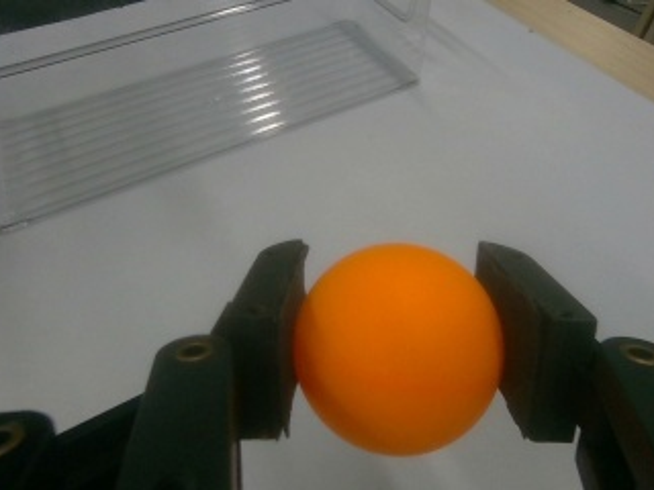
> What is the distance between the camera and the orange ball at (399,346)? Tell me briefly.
Estimated at 73 millimeters.
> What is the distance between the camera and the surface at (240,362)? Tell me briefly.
Estimated at 72 millimeters.
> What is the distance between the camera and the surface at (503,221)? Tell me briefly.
Estimated at 211 millimeters.
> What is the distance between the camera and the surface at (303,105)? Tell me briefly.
Estimated at 269 millimeters.
